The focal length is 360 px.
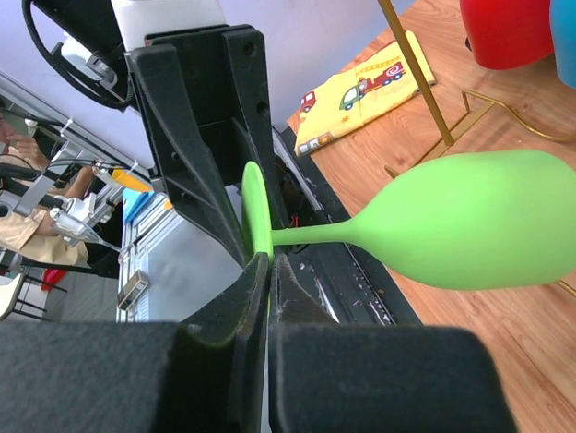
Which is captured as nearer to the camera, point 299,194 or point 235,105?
point 235,105

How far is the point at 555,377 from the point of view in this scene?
1.077 ft

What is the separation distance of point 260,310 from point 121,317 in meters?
0.901

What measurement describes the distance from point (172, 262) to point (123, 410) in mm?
882

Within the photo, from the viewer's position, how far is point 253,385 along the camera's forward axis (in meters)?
0.067

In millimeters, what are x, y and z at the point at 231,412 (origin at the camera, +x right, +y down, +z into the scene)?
(-10, 33, 60)

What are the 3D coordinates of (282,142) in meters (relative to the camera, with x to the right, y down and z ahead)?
(-0.013, -0.170, 0.827)

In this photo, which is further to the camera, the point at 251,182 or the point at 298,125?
the point at 298,125

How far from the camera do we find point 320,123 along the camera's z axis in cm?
73.1

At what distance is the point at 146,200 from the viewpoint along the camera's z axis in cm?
113.9

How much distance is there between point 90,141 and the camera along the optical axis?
765 millimetres

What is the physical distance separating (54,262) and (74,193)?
403mm

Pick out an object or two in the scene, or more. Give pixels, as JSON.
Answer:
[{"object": "green wine glass", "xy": [492, 222]}]

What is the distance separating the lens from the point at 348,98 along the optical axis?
71.6 cm

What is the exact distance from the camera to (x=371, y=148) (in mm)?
626

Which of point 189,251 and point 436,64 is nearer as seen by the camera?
point 436,64

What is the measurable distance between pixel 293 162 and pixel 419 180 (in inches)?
23.21

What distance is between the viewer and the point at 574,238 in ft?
0.541
